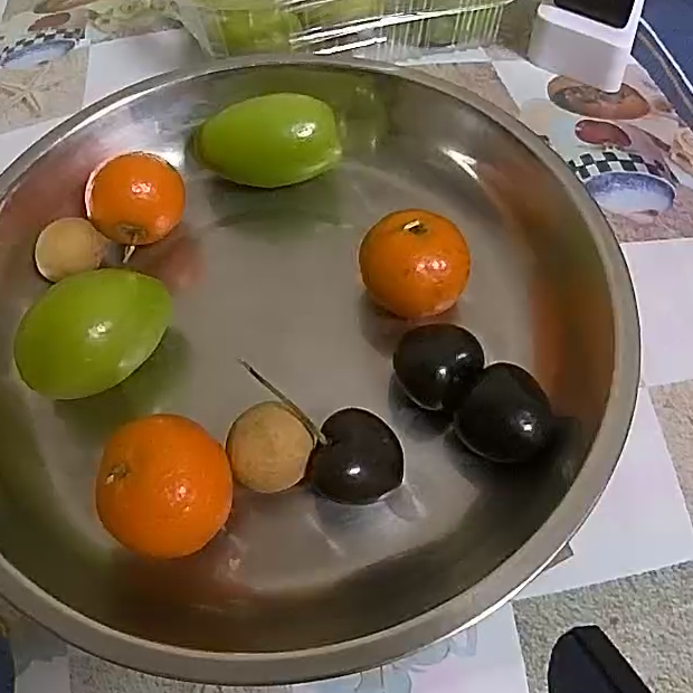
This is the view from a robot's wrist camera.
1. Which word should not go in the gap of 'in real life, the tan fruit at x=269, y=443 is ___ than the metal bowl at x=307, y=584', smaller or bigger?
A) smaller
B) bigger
B)
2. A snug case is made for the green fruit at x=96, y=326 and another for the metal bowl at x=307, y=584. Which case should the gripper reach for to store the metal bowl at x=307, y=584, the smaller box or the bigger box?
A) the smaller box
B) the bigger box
B)
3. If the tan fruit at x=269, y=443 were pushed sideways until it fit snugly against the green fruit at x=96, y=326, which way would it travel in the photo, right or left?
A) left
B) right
A)
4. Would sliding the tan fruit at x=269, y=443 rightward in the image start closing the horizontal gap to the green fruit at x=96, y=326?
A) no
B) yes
A)
